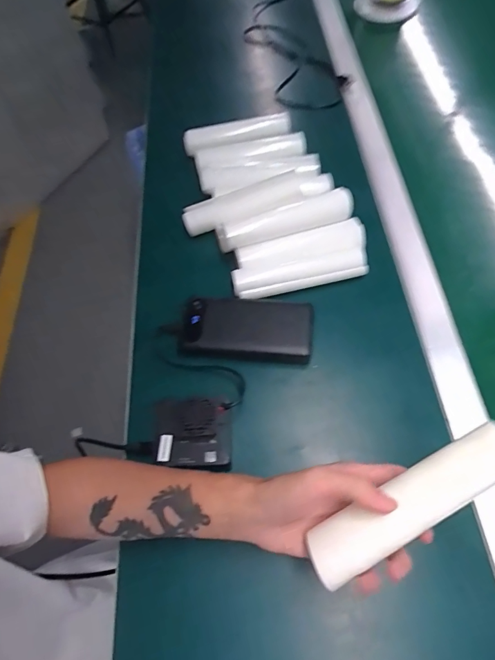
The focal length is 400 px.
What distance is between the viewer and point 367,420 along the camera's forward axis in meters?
0.44

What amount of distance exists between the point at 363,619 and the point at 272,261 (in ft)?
1.24

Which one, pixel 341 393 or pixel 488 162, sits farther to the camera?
pixel 488 162

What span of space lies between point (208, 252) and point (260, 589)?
1.321 ft

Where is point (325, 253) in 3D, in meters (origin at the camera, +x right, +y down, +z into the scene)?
(0.099, -0.096, 0.503)

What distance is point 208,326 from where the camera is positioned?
468 millimetres

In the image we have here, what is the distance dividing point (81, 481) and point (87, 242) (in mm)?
930

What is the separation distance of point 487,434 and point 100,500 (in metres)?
0.32

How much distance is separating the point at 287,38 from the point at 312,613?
3.040ft

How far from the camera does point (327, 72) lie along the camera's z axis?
27.68 inches

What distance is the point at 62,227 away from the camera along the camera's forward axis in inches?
46.82

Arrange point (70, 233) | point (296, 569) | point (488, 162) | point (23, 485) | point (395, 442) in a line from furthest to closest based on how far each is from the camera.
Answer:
point (488, 162) → point (70, 233) → point (395, 442) → point (296, 569) → point (23, 485)

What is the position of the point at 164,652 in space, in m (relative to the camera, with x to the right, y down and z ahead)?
(-0.070, 0.271, 0.337)

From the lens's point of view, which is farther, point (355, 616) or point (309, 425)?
point (309, 425)

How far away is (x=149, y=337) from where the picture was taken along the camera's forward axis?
491 mm

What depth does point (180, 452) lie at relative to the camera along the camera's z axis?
39.5 centimetres

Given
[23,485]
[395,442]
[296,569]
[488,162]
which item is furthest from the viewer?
[488,162]

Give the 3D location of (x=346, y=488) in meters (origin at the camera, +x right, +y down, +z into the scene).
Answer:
(0.071, 0.114, 0.287)

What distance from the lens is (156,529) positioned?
1.149 feet

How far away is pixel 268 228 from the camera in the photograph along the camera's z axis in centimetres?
50.3

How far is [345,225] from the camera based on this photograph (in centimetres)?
51.4

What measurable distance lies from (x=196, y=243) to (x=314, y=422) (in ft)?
0.96

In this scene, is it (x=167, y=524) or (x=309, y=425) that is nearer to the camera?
(x=167, y=524)
